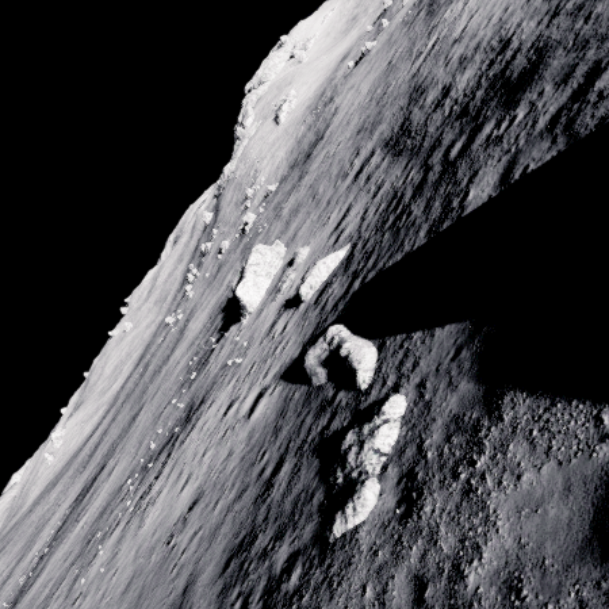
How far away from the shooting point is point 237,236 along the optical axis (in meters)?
71.0

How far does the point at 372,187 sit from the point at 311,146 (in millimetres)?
39067

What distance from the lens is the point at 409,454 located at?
7501 mm

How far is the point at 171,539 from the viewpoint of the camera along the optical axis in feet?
50.1

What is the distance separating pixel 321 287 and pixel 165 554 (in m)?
12.4

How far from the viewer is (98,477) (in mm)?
39527

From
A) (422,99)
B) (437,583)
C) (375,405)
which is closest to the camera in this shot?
(437,583)

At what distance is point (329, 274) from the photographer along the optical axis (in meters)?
19.7

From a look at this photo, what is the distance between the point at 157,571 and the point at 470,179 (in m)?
16.5

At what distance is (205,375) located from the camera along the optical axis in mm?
28565

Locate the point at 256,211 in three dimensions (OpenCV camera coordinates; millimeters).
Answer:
(-7852, -14330, 70042)

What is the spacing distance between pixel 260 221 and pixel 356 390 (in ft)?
165

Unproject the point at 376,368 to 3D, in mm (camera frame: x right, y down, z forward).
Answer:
(1726, 1603, 10549)

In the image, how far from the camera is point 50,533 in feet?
137

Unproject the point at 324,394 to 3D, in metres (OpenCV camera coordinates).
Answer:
(0.53, 2.62, 12.29)

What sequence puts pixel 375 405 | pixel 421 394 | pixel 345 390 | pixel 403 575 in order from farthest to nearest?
pixel 345 390
pixel 375 405
pixel 421 394
pixel 403 575

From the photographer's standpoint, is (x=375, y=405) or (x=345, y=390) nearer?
(x=375, y=405)

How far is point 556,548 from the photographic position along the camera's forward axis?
15.1 feet

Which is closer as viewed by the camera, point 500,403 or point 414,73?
point 500,403

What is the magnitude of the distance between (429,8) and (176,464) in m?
45.2

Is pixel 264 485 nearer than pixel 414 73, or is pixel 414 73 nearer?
pixel 264 485

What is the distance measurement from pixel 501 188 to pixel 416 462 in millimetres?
7142

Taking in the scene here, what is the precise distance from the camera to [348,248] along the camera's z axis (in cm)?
1980
